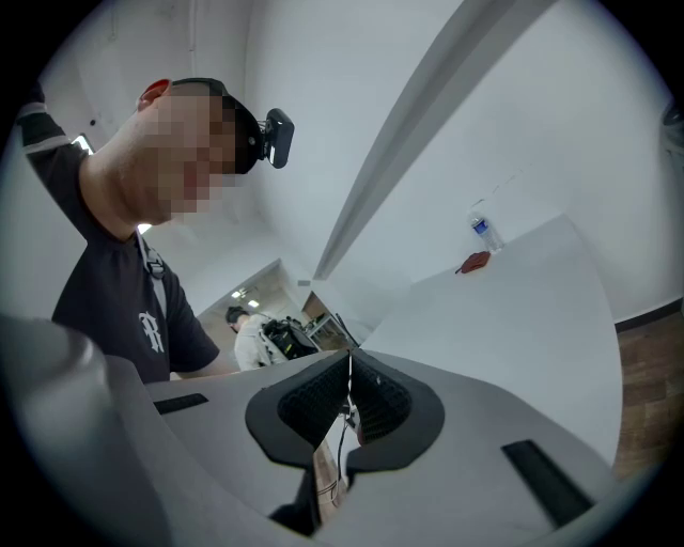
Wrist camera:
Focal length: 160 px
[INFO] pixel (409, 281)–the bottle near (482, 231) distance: 0.60 meters.
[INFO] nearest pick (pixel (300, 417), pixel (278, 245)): Pixel (300, 417).
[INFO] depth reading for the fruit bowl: No fruit bowl in view.
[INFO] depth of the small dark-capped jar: No small dark-capped jar in this image.
